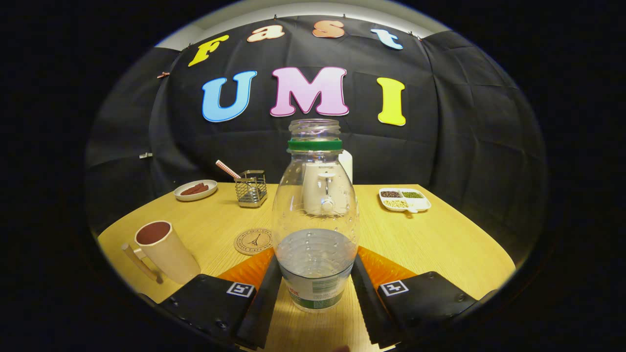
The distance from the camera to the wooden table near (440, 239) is 24.1 centimeters.
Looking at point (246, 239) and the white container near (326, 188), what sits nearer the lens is the white container near (326, 188).
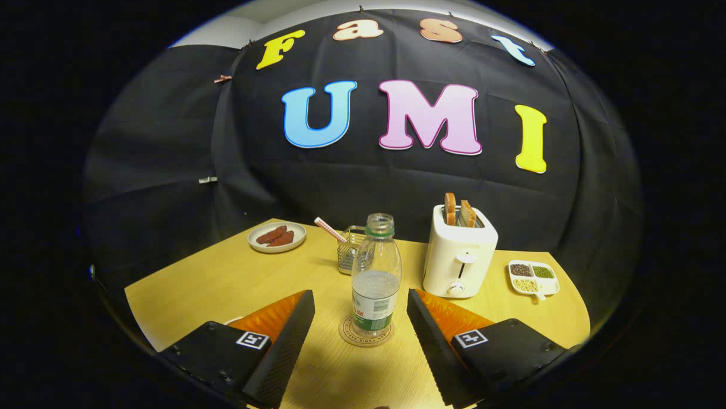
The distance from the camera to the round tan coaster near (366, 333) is 21.8 centimeters.
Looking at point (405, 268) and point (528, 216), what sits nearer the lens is point (405, 268).
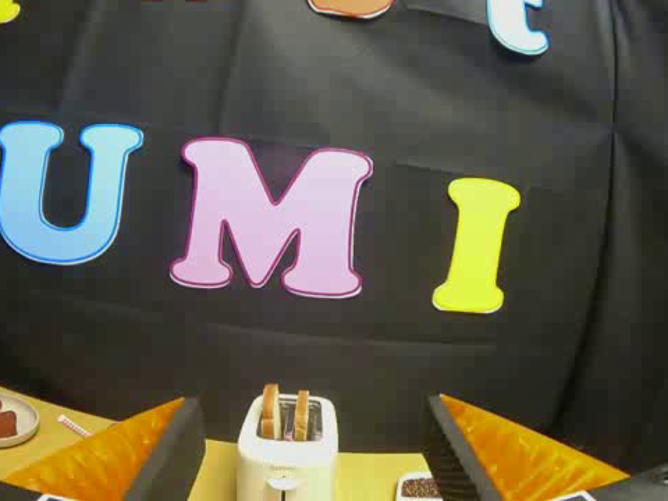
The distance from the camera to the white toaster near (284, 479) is 45.7 centimeters.
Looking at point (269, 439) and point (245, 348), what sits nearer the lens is point (269, 439).
